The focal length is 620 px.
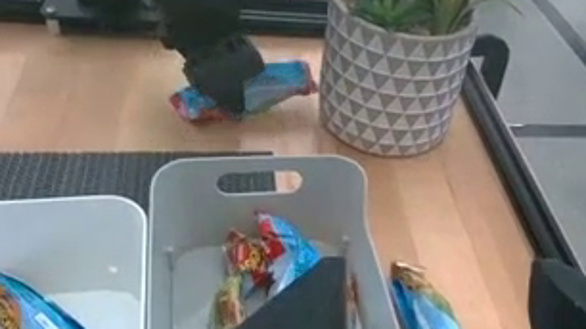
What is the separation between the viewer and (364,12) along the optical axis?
515mm

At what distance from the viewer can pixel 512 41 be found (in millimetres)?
2717

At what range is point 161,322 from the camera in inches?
14.70

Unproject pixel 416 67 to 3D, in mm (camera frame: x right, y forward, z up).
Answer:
(102, 502, 79)

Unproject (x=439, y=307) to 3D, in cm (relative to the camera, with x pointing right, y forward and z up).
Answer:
(9.7, 40.0, -9.4)

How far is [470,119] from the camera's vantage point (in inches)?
24.58

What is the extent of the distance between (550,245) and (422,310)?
14.3 centimetres

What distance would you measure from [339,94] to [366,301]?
20.9cm

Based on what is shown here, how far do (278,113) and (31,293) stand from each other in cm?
29.1

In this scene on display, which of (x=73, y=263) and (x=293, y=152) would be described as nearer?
(x=73, y=263)

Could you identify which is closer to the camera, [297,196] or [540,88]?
[297,196]

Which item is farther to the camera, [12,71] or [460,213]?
[12,71]

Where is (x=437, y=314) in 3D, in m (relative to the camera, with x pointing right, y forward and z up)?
(0.095, 0.396, -0.099)

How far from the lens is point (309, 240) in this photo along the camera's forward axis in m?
0.469

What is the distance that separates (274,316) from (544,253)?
1.466ft

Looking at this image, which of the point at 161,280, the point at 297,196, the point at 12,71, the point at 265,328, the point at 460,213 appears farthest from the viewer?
the point at 12,71

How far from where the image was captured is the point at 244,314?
404 mm

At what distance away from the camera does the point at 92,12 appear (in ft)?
2.224

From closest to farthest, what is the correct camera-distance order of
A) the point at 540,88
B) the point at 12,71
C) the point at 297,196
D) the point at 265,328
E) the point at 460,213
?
the point at 265,328
the point at 297,196
the point at 460,213
the point at 12,71
the point at 540,88

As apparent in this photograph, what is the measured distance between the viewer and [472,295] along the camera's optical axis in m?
0.446

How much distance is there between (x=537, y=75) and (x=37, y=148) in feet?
7.635

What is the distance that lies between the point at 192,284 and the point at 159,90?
0.246 metres

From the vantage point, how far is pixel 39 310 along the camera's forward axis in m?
0.374
